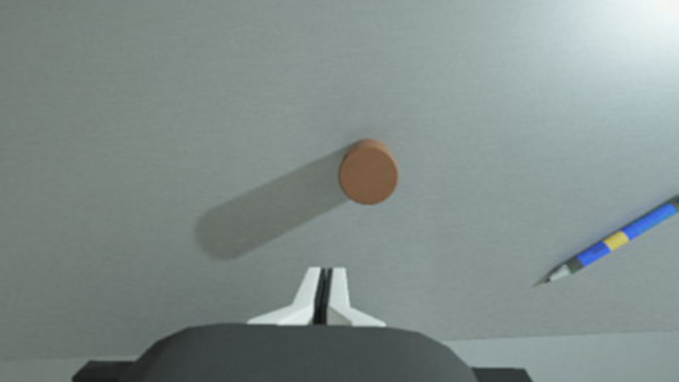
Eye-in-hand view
Input: As seen in the photo, which lies farther from the camera: the cylinder at [368, 172] or the pen at [625, 234]?
Output: The pen
Input: Please estimate how far pixel [277, 55] lies from the cylinder at [368, 172]. Give it in inches.
Output: 4.5 in
Input: How far away does pixel [4, 147] sit from the point where this was shot (inches)?
Output: 12.0 in
Input: So how far away from us is pixel [461, 328] in this picture (inches)?
Output: 12.3 in
Input: Is distance camera to pixel [578, 71] smaller than 7 in?
Output: Nope
Input: Is pixel [277, 55] nearer the camera than pixel [380, 173], or is it the reverse?
Output: Pixel [380, 173]
Input: Pixel [324, 206] — depth (inches)?
Output: 11.7 in
